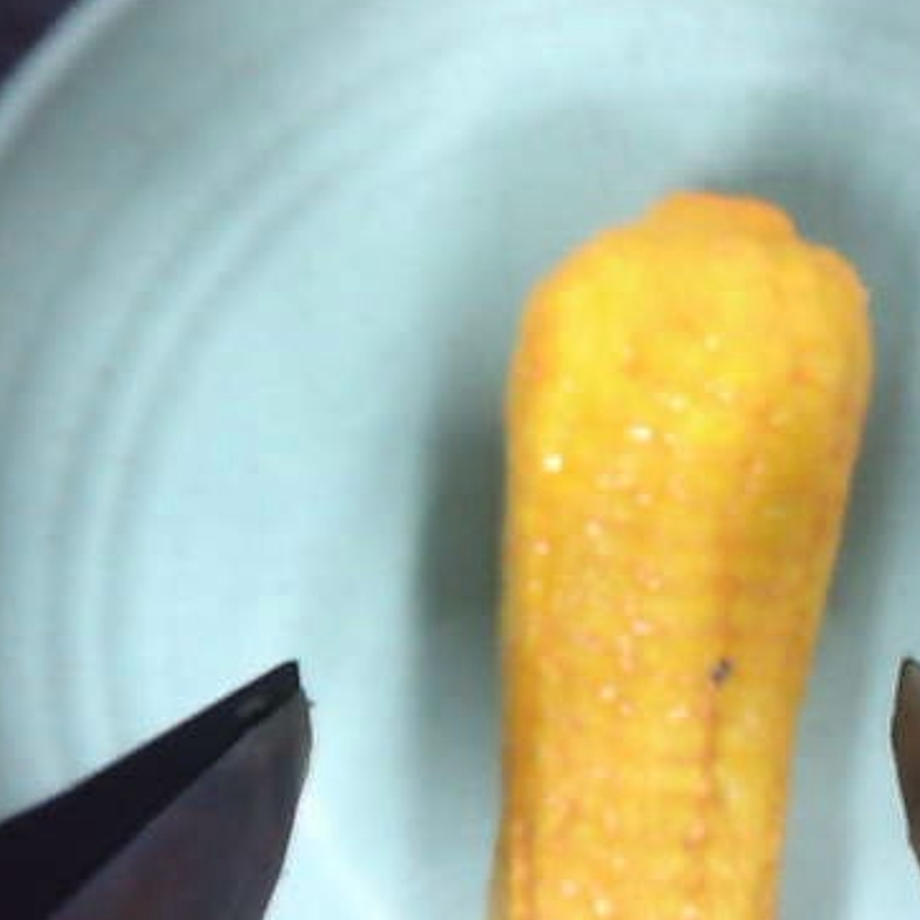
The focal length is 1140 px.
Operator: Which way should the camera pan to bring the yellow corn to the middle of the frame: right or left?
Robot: right
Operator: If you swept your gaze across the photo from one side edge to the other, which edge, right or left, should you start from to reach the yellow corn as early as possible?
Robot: right
